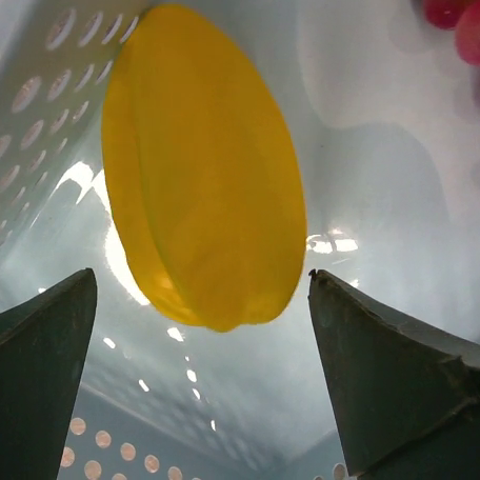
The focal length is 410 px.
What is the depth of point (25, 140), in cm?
10.3
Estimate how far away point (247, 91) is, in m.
0.130
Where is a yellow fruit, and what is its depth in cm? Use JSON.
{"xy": [206, 174], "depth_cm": 11.9}
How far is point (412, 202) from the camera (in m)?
0.158
